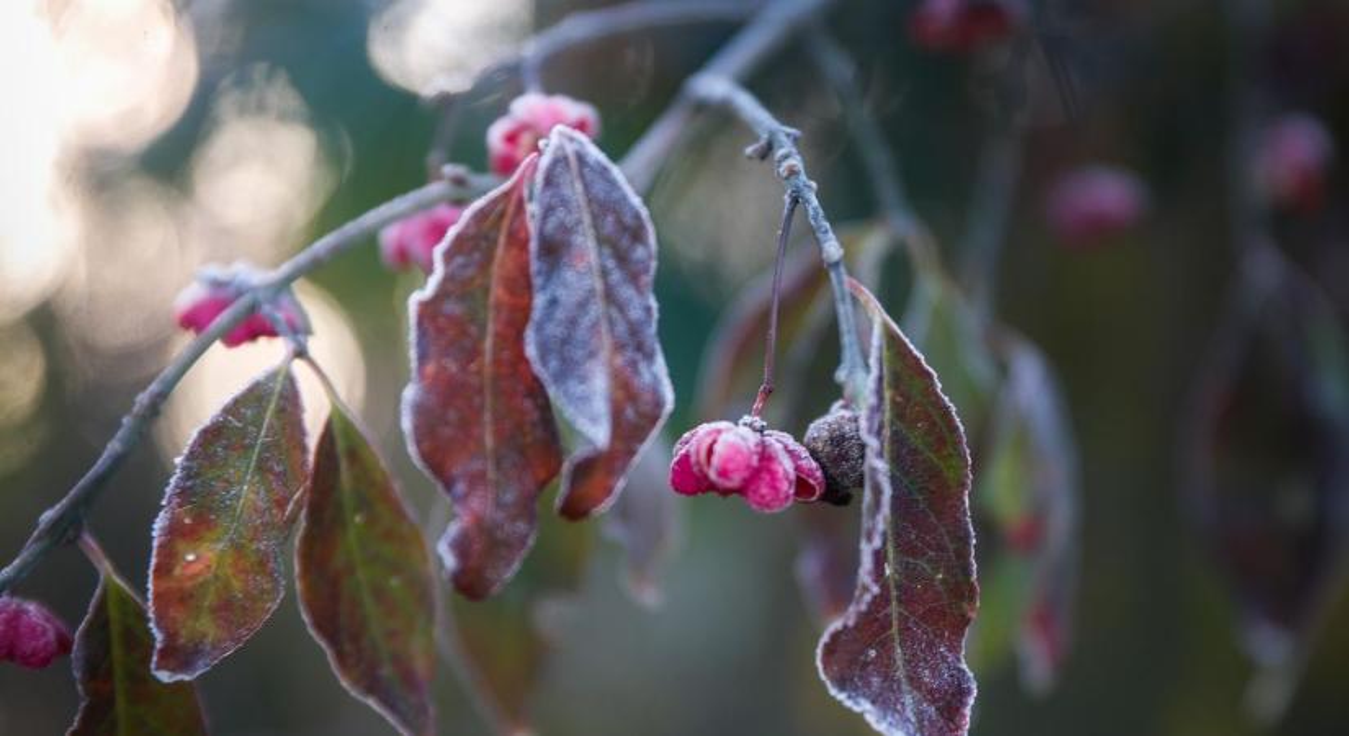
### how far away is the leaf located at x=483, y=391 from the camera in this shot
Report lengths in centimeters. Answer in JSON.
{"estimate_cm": 22.1}

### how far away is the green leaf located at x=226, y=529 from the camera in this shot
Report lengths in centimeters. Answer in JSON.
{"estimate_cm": 22.1}

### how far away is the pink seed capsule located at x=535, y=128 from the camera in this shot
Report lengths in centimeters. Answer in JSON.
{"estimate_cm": 25.1}

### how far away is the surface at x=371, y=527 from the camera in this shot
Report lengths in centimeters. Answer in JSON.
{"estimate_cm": 23.6}

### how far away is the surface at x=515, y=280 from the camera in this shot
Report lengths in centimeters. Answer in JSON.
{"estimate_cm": 22.2}

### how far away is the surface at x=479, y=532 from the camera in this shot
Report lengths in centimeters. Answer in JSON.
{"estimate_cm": 22.0}

